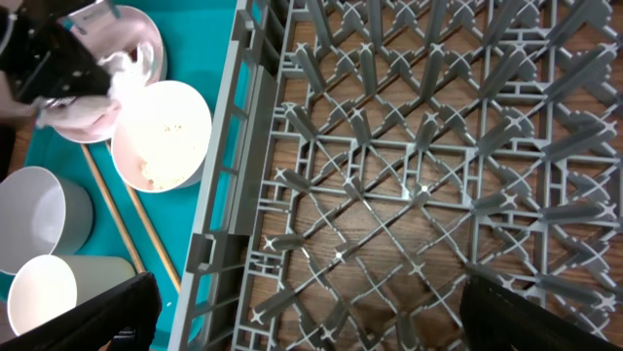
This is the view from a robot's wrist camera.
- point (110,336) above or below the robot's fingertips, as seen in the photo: Below
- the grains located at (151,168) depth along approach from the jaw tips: 252 mm
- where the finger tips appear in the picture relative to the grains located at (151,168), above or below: Below
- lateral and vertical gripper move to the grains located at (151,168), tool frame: Left 179 mm, down 70 mm
